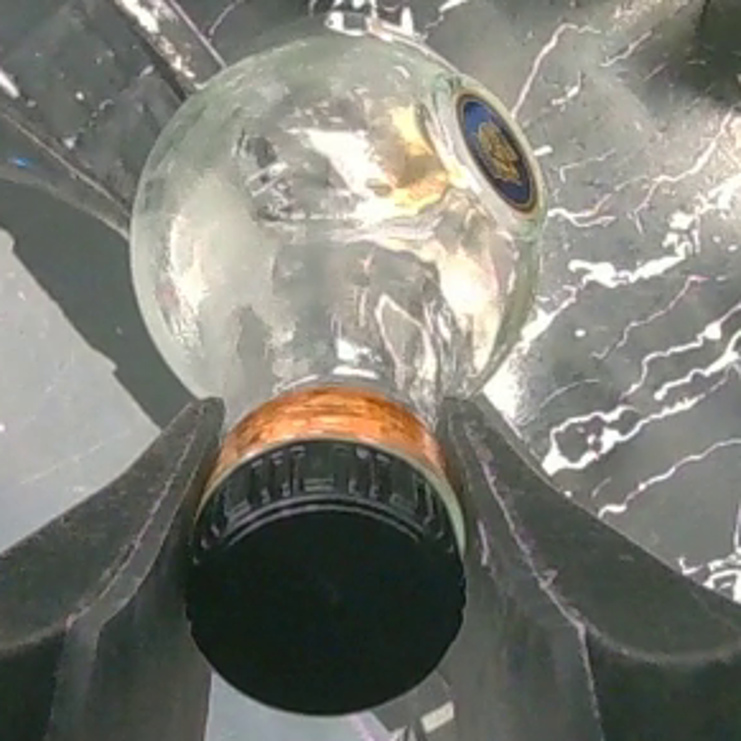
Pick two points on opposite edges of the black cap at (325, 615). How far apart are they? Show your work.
Real size ≈ 3.0 cm
Edges: (325, 441), (325, 714)
Size in the image = 714 − 441 = 273 px
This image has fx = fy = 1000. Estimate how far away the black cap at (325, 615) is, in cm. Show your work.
Distance = focal length × real size / size in the image = 1000 × 3.0 / 273 = 11.0 cm
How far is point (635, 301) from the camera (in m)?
0.461
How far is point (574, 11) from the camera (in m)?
0.436
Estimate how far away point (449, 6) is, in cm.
44.4
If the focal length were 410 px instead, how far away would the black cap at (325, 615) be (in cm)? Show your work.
Distance = focal length × real size / size in the image = 410 × 3.0 / 273 = 4.5 cm
